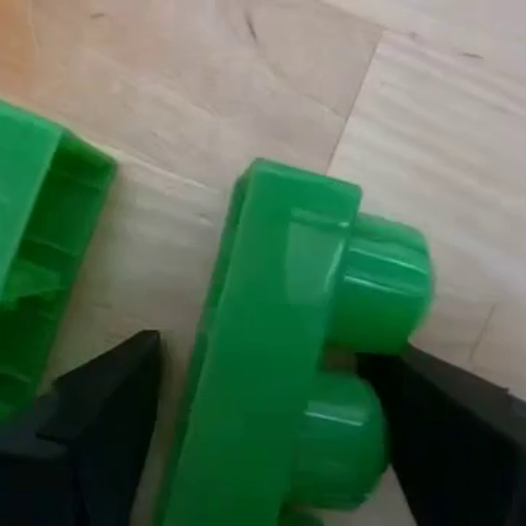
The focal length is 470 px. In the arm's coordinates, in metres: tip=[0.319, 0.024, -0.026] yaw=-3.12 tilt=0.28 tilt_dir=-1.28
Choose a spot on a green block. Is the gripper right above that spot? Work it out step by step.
Green block: pixel (287, 351)
Spot straight below the gripper: (268, 346)
Error right in the picture: about 0.002 m
Error up in the picture: about 0.008 m
Picture right, in the arm's axes = (cos(yaw), sin(yaw)) = (cos(-3.12), sin(-3.12)) = (-1.000, -0.022)
Picture up, in the arm's axes = (-sin(yaw), cos(yaw)) = (0.022, -1.000)
Move = error right * picture right + error up * picture up = 0.002 * (-1.000, -0.022) + 0.008 * (0.022, -1.000) = (-0.002, -0.008) m
Target = tip + move = (0.319, 0.024) + (-0.002, -0.008) = (0.317, 0.016) m
Length of the move = sqrt((-0.002)^2 + (-0.008)^2) = 0.008 m
Lined up (within 0.02 m)? 0.008 < 0.02, so yes
